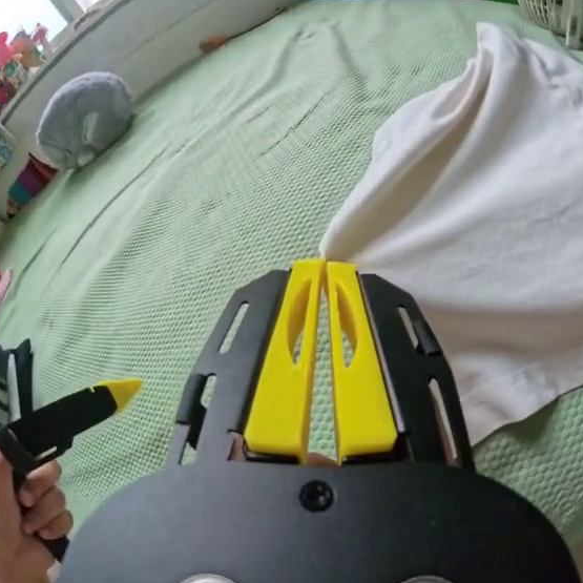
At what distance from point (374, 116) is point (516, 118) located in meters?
0.181

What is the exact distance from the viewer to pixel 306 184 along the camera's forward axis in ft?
0.983

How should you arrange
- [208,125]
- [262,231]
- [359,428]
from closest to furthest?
[359,428], [262,231], [208,125]

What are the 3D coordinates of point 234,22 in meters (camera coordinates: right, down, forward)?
(-0.296, -1.178, 0.962)

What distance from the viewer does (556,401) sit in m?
0.137

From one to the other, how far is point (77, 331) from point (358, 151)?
19.19 inches

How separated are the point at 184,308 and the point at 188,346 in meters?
0.048

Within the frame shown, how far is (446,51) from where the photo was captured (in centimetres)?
32.6

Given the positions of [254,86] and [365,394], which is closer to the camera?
[365,394]

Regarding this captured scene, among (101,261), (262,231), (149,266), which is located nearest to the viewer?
(262,231)

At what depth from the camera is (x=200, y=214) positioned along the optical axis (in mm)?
373

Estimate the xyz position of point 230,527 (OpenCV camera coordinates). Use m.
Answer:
(-0.012, 0.042, 0.043)

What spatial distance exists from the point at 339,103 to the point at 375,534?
43.3cm

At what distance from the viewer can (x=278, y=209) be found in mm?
302

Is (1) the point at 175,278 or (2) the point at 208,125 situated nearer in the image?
(1) the point at 175,278

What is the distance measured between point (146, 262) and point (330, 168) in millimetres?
280

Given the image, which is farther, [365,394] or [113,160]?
[113,160]

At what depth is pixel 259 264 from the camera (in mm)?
283

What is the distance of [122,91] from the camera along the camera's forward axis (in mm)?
790

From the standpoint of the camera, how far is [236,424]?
65 millimetres

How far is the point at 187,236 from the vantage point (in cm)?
36.5

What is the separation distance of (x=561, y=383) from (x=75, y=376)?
0.558 metres

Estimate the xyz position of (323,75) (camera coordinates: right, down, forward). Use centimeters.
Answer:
(4.5, -37.0, 41.9)
